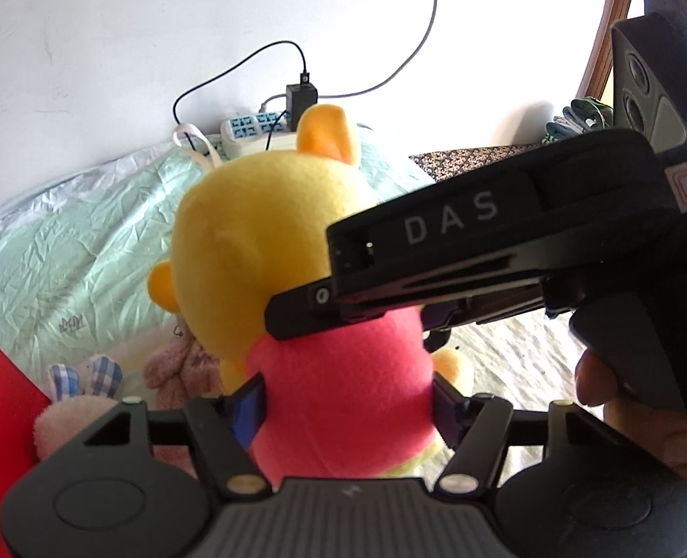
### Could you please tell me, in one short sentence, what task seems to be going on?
A gripper seems to be grasping a stuffed toy to pick it up or move it.

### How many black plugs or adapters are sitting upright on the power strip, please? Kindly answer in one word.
One

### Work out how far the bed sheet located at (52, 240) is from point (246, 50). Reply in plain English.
I get 38.5 centimetres.

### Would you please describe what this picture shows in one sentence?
A black gripper is closed around a yellow plush toy with a red body, with another black device held by a hand on the right, and other soft toys, crinkled pale green and white coverings and a power strip behind.

